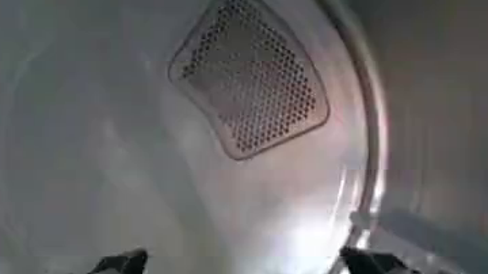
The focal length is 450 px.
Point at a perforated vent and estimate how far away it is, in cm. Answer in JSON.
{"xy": [250, 71], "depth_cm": 60.5}
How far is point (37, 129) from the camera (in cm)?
60.6
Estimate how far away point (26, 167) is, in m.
0.611
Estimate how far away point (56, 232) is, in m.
0.632
